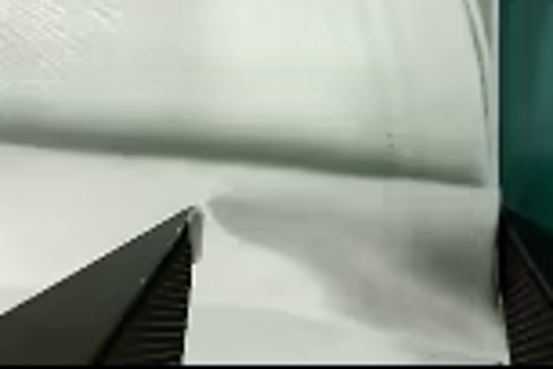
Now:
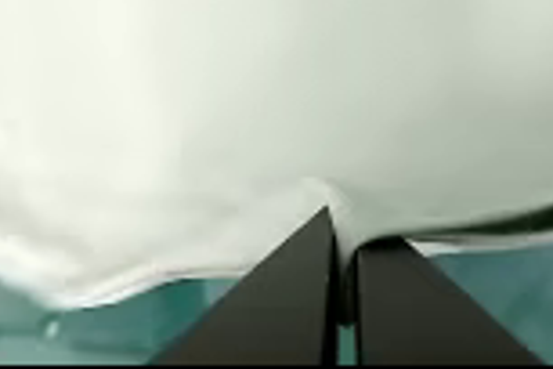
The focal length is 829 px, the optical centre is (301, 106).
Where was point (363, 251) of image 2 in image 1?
on the gripper
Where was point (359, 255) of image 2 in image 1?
on the gripper
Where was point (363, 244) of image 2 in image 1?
on the gripper
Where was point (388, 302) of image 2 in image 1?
on the gripper
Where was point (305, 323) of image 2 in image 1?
on the gripper
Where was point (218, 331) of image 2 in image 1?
on the gripper
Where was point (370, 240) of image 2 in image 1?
on the gripper
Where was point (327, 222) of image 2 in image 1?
on the gripper
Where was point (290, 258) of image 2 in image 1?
on the gripper
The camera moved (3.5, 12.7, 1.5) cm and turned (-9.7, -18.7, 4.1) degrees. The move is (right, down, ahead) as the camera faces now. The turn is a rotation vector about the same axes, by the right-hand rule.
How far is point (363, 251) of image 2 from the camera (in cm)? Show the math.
Same point in image 1: it moves with the camera, so can't triangulate
Estimated depth ≈ 14.2 cm
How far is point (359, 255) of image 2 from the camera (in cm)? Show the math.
Same point in image 1: it moves with the camera, so can't triangulate
Estimated depth ≈ 14.2 cm
